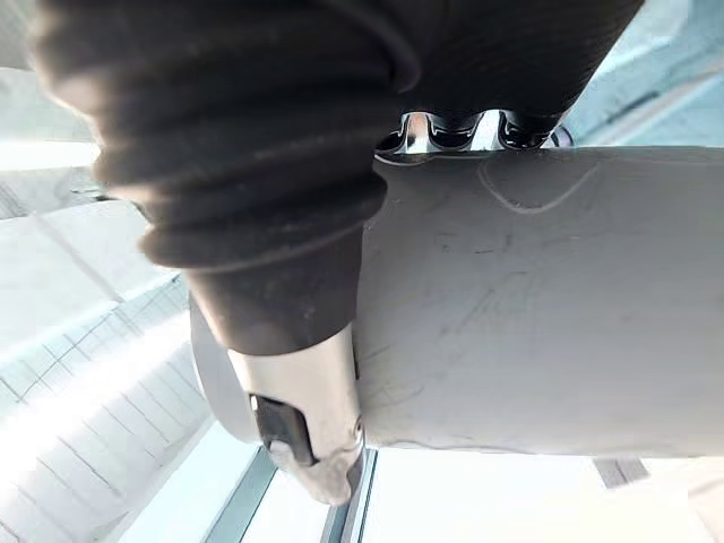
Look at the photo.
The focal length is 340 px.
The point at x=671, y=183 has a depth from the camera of 9.1 cm.
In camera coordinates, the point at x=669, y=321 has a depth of 8.6 cm.
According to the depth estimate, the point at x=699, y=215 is 8.7 cm from the camera.
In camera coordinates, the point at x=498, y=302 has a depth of 9.0 cm.
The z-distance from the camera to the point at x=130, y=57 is 4.2 cm.
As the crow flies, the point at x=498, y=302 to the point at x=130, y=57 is 8.9 cm.
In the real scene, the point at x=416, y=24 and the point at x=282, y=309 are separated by 5.2 cm, point to point.
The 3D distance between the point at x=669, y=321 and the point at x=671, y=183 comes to 3.8 cm.
